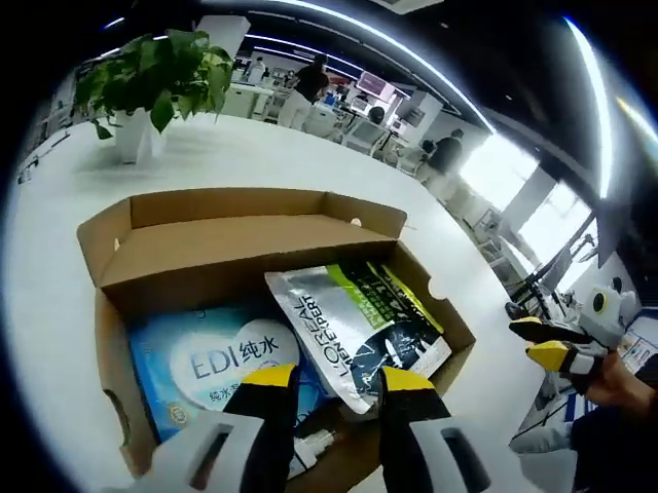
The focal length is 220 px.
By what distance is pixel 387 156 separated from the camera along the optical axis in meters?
2.901

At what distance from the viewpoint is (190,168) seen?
31.7cm

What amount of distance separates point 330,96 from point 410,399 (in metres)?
5.551

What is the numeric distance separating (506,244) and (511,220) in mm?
2426

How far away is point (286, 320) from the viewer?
0.611ft

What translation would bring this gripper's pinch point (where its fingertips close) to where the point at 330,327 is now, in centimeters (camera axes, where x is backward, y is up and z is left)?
(-2.4, 0.9, 0.3)

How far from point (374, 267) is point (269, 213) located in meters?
0.167

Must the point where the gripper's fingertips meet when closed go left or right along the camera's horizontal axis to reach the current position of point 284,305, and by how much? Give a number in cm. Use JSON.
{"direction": "left", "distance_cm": 3.5}

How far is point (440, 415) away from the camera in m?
0.061

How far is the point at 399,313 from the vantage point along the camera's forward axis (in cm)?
19.2

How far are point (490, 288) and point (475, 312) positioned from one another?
0.791ft

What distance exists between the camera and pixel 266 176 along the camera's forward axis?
1.330 feet

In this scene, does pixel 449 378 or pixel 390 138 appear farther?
pixel 390 138

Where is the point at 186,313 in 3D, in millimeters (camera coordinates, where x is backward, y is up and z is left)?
(-135, -36, 119)

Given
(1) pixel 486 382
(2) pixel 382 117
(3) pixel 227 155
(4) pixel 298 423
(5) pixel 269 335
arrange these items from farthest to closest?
(2) pixel 382 117, (3) pixel 227 155, (1) pixel 486 382, (5) pixel 269 335, (4) pixel 298 423

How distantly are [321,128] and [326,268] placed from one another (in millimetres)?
2881

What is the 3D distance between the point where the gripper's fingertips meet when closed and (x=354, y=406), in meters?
0.036

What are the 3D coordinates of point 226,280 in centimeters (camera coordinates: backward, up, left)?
(-14.2, -1.0, 8.2)

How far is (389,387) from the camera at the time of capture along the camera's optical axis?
8.8 cm

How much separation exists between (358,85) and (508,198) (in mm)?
3479

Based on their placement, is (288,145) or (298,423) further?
(288,145)

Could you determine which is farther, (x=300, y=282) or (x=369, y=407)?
(x=300, y=282)

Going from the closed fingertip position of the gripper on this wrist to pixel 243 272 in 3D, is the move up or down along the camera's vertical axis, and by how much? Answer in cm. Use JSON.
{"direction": "up", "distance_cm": 4.7}

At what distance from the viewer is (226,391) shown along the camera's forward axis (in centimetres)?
12.0

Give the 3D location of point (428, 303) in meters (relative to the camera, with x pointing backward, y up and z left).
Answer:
(-0.228, -0.040, -0.101)

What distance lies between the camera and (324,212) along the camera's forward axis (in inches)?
13.64

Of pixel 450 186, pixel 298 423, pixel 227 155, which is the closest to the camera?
pixel 298 423
